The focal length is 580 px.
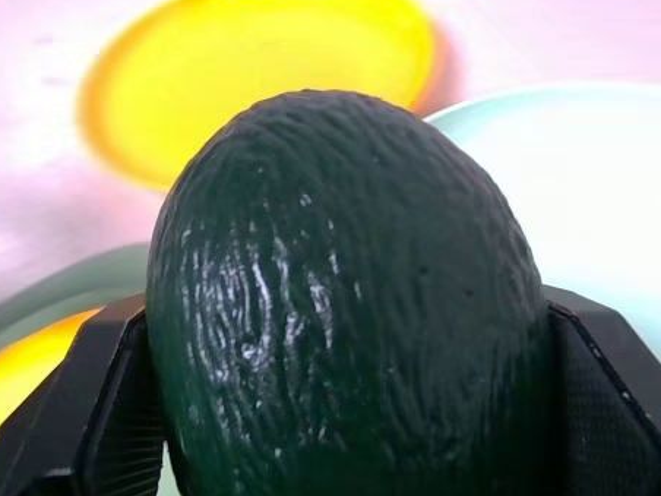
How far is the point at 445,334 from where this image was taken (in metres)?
0.065

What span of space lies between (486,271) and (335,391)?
0.024 metres

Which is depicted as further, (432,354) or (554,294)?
(554,294)

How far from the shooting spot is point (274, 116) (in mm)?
80

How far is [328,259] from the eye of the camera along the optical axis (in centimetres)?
6.5

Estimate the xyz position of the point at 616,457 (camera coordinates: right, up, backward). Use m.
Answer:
(0.031, -0.023, -0.065)

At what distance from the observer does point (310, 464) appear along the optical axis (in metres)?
0.060

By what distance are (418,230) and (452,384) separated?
18mm

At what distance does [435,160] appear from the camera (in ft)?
0.255

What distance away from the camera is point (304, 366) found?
0.061 meters

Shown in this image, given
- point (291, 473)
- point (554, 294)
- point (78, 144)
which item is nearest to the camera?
point (291, 473)

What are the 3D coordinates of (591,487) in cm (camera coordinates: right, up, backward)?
(3.0, -2.8, -6.9)

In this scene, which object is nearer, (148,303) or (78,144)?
(148,303)

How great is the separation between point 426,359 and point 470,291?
0.010 m

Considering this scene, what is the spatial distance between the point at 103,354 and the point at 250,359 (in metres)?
0.021

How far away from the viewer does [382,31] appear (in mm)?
333

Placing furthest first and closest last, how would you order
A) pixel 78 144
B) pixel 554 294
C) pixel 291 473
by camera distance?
pixel 78 144
pixel 554 294
pixel 291 473

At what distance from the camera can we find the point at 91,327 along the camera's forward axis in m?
0.075

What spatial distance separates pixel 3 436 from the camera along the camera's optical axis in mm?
59

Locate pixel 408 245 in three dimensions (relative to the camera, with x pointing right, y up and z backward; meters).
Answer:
(0.009, 0.000, -0.067)

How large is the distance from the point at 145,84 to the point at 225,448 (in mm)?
315
